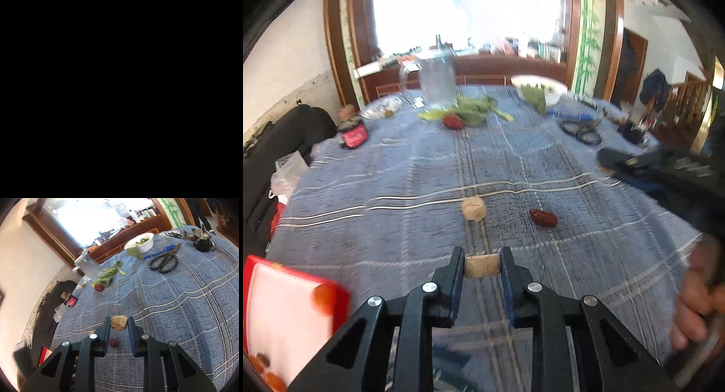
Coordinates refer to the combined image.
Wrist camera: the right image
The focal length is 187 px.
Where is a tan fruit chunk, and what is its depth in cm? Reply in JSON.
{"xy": [482, 265], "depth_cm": 10.8}
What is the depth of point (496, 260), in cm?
11.1
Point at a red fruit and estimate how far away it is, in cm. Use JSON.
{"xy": [453, 120], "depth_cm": 31.3}
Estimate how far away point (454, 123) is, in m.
0.31
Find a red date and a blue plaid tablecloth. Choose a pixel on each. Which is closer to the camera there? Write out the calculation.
Red date: at (543, 217), depth ≈ 18.8 cm
Blue plaid tablecloth: at (393, 181), depth ≈ 23.7 cm
Depths: 18.8 < 23.7
Closer: red date
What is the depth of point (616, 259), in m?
0.16
